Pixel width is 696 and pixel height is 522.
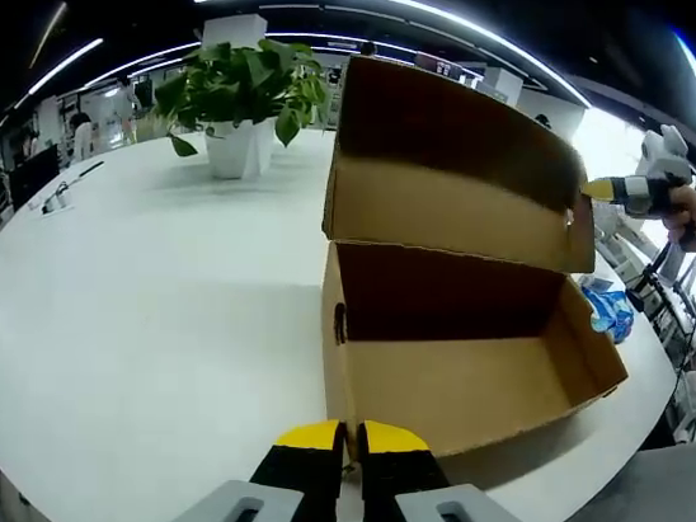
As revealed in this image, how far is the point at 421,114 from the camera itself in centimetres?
21.7

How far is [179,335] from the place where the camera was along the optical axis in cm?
21.4

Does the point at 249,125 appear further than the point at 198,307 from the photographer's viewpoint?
Yes

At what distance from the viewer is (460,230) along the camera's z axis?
0.801ft

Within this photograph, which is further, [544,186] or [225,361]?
[544,186]

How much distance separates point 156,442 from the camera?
0.132 metres

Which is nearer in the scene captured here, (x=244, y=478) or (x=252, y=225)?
(x=244, y=478)

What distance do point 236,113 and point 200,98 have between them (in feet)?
0.241

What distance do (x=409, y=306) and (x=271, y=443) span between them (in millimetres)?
168

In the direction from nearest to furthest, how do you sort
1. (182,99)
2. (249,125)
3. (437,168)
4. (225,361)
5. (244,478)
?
1. (244,478)
2. (225,361)
3. (437,168)
4. (182,99)
5. (249,125)

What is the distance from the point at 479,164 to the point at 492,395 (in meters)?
0.228

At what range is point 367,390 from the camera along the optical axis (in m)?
0.195

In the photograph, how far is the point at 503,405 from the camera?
189 mm

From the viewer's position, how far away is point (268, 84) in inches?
14.50

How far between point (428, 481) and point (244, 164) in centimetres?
55.1

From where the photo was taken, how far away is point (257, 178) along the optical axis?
51.2 cm

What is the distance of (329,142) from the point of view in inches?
32.03

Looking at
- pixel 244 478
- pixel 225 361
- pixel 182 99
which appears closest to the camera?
pixel 244 478

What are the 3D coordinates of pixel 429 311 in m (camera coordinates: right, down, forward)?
(0.079, 0.048, 0.247)

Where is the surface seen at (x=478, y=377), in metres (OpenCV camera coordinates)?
(0.122, 0.105, 0.211)

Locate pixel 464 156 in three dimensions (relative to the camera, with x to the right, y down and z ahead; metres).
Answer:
(0.115, -0.108, 0.238)

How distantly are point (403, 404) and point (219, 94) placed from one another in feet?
1.573

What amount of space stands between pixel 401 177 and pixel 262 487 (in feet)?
0.787
